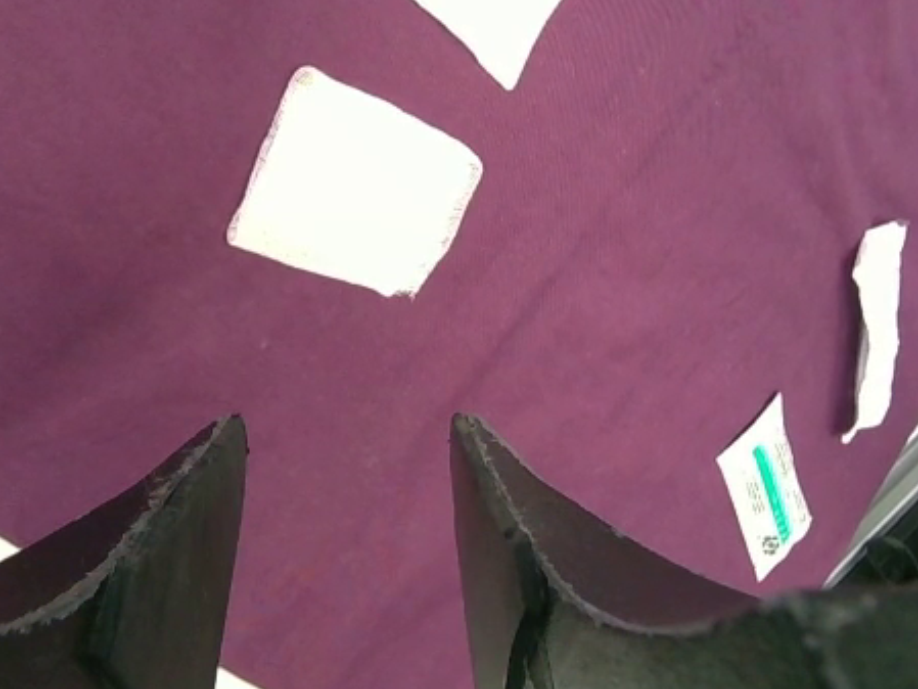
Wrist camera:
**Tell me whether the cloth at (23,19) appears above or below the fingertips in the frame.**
In the frame, the cloth at (23,19) is above the fingertips.

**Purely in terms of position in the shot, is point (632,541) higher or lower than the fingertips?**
Point (632,541) is lower in the shot.

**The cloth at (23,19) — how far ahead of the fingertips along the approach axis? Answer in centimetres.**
Something like 7.9cm.

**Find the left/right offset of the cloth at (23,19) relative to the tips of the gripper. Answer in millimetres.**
Should be 72mm to the left.

